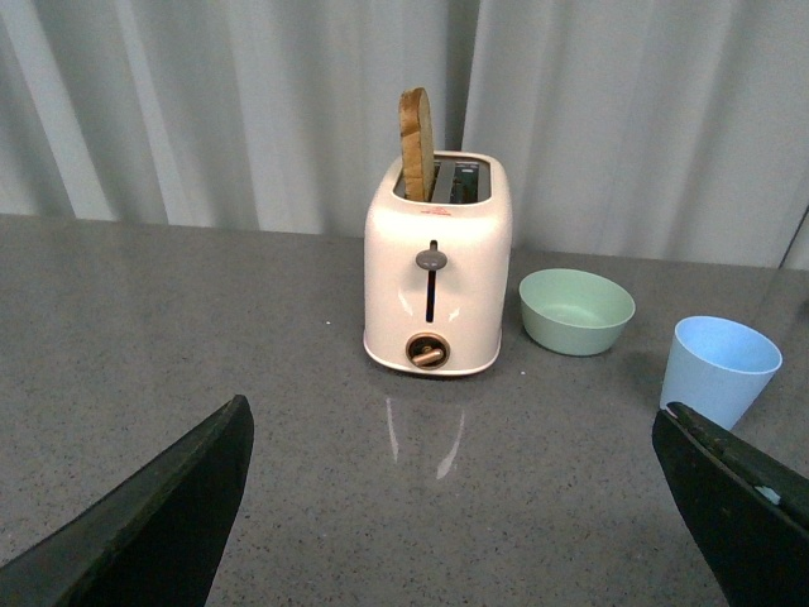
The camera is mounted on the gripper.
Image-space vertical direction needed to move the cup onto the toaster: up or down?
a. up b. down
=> a
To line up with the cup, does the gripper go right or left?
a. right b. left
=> a
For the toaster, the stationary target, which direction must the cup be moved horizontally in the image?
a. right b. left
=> b
